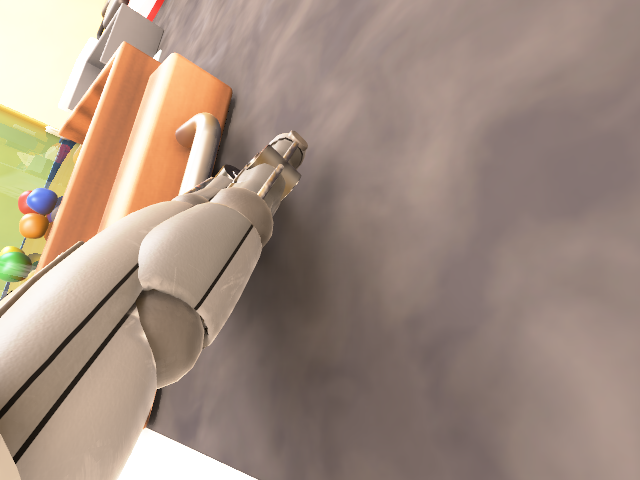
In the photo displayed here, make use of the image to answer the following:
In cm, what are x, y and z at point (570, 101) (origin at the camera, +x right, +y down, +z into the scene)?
(6.2, -3.4, 10.6)

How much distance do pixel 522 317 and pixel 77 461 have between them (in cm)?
8.9

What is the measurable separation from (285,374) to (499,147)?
0.10 m

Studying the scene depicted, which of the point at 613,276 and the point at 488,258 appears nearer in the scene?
the point at 613,276

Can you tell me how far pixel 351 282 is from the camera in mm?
141

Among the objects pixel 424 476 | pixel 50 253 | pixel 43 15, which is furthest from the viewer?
pixel 43 15

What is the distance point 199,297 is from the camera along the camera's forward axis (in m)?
0.08

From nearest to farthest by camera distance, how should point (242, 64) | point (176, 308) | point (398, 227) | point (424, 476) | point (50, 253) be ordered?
point (176, 308) < point (424, 476) < point (398, 227) < point (50, 253) < point (242, 64)

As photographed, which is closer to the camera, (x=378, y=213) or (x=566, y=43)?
(x=566, y=43)

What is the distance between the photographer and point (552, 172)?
10.3 cm

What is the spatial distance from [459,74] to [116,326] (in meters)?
0.12

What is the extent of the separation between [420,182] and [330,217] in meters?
0.04

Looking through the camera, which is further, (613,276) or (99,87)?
(99,87)

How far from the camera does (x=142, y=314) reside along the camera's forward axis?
75 mm

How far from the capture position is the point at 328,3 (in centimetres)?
21.9

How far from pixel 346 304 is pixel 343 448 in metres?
0.04

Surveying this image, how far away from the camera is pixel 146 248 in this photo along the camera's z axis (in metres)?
0.09

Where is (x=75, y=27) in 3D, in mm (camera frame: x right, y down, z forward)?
(-1005, -873, 1754)

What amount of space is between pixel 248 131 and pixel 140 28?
0.35 meters

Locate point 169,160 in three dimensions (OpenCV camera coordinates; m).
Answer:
(-0.081, -0.043, 0.230)

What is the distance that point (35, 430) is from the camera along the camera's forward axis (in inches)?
2.09

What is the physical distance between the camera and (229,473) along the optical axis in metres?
0.18

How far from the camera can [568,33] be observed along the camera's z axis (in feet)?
0.37
